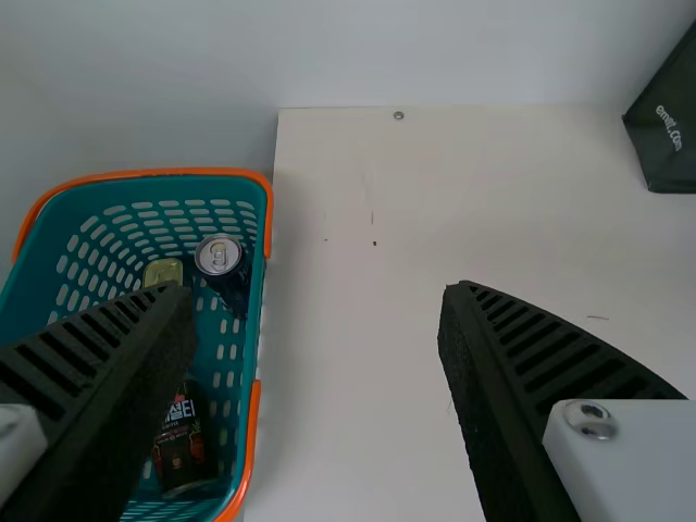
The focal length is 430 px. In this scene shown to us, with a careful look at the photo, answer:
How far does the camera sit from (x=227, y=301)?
0.539 metres

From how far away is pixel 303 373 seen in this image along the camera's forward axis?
0.439 m

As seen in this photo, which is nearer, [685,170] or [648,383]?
[648,383]

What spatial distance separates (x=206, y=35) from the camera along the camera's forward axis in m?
0.506

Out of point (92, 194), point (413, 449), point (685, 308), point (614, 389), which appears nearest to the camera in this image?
point (614, 389)

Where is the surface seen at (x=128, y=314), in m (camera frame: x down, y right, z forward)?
(0.015, -0.053, 0.101)

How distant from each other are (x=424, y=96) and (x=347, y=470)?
0.478 meters

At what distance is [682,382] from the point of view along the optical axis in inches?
16.56

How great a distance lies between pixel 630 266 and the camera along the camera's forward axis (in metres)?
0.479

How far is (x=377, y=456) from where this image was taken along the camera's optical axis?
401mm

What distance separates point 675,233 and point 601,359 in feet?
1.762

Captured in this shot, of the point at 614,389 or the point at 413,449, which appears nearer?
the point at 614,389

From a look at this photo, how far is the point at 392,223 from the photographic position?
0.517m

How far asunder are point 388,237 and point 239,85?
0.290 meters

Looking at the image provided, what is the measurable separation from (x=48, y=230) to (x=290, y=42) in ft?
1.162

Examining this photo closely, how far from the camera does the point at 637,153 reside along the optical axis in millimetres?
548

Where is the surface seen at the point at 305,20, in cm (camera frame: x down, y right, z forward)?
(-27.4, -5.0, 49.3)

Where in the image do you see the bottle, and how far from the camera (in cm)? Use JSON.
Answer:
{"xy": [188, 449], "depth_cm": 46.9}
